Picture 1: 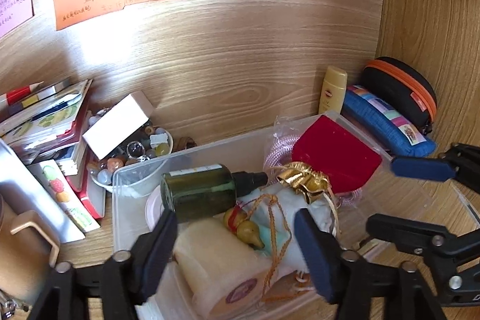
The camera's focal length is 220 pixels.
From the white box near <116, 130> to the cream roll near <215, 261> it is 0.16 metres.
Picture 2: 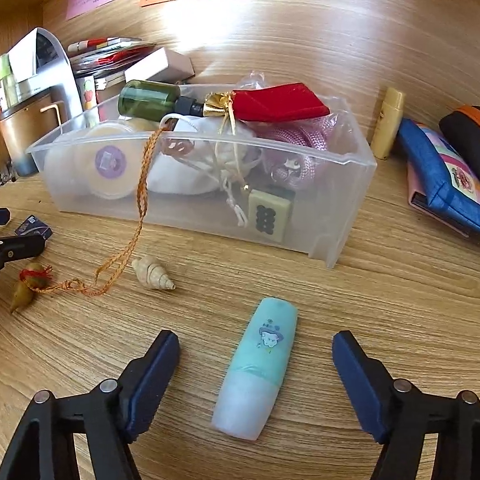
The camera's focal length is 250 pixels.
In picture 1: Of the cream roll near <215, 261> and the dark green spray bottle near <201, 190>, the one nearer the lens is the cream roll.
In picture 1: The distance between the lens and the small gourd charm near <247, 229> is 0.15 metres.
